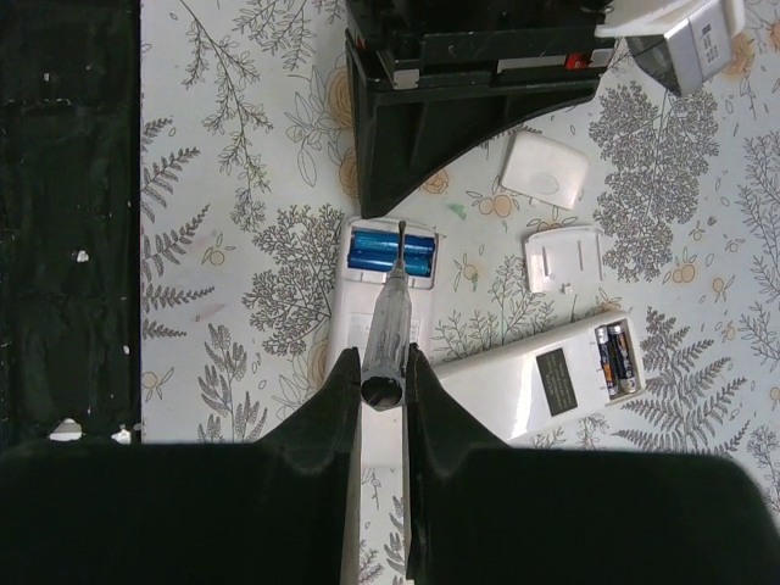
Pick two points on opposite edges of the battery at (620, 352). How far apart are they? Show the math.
Actual span ~ 4.3 cm
Edges: (614, 323), (629, 392)
Span in the image = sqrt((629 - 614)**2 + (392 - 323)**2) = 71 px
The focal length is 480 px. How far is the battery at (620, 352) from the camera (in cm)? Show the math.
Distance = focal length * actual span / span in the image = 480 * 4.3 / 71 = 29.1 cm
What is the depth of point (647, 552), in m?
0.03
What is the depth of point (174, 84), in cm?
24.3
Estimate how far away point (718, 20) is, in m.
0.19
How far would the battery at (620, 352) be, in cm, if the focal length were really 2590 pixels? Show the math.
Distance = focal length * actual span / span in the image = 2590 * 4.3 / 71 = 156.9 cm
